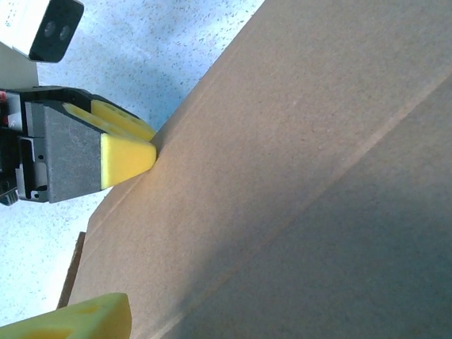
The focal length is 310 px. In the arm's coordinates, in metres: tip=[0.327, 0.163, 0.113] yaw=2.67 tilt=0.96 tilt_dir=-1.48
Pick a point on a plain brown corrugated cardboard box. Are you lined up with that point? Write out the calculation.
Plain brown corrugated cardboard box: at (302, 295)
Where the gripper would land if it went straight down: (232, 308)
Gap right in the picture ≈ 0.025 m
Gap up in the picture ≈ 0.003 m
Picture right, in the arm's axes = (cos(yaw), sin(yaw)) = (cos(2.67), sin(2.67)) = (-0.891, 0.454)
Picture up, in the arm's axes = (-sin(yaw), cos(yaw)) = (-0.454, -0.891)
Move = gap right * picture right + gap up * picture up = 0.025 * (-0.891, 0.454) + 0.003 * (-0.454, -0.891) = (-0.024, 0.009) m
Goal = tip + move = (0.327, 0.163) + (-0.024, 0.009) = (0.303, 0.172) m
Length of the move = sqrt((-0.024)^2 + 0.009^2) = 0.026 m
Lined up (within 0.02 m)? 0.026 >= 0.02, so no
